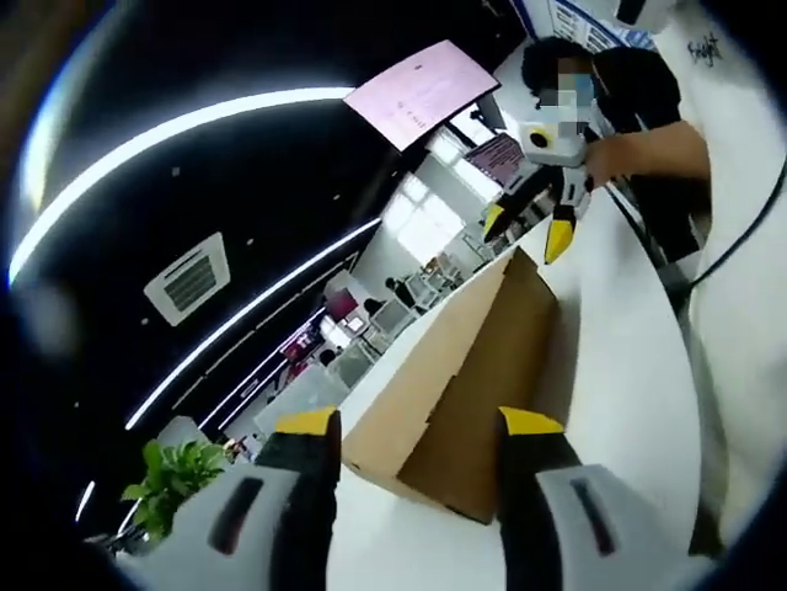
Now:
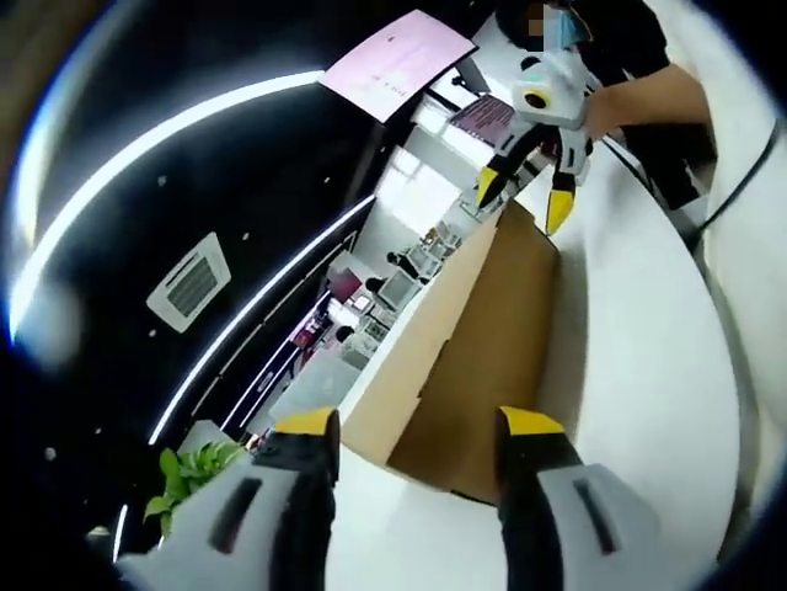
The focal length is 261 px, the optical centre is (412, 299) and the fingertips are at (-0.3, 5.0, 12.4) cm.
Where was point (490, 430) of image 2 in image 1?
[489, 440]
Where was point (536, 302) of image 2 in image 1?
[532, 348]
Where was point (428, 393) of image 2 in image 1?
[434, 420]
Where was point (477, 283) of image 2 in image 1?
[484, 326]
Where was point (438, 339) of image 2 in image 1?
[445, 372]
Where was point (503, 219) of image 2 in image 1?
[509, 269]
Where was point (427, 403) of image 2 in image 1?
[434, 426]
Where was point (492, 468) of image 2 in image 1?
[491, 472]
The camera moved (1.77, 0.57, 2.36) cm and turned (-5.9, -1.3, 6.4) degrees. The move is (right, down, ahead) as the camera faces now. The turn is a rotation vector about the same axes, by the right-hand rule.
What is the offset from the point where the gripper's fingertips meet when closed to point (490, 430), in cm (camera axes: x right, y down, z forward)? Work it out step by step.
In image 1: (489, 440)
Lens distortion: too large to triangulate
Depth by eye ≈ 14.5 cm
Right of the camera ≈ 4.9 cm
Down from the camera ≈ 8.3 cm
Offset = (right, down, depth) − fingertips = (4.9, 8.3, 14.5) − (-0.3, 5.0, 12.4) = (5.2, 3.3, 2.1) cm
Between the fingers? no
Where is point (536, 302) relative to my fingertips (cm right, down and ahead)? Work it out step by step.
In image 1: (532, 348)
Lens distortion: small
Corrected for the turn = (532, 348) rotated by (5.9, 1.3, -6.4) degrees = (541, 307)
Disparity in x = 541 − 536 = 5 px, too small to triangulate
Depth by eye ≈ 22.3 cm
Right of the camera ≈ 11.6 cm
Down from the camera ≈ 0.3 cm
Offset = (right, down, depth) − fingertips = (11.6, 0.3, 22.3) − (-0.3, 5.0, 12.4) = (11.9, -4.7, 9.9) cm
Between the fingers? no
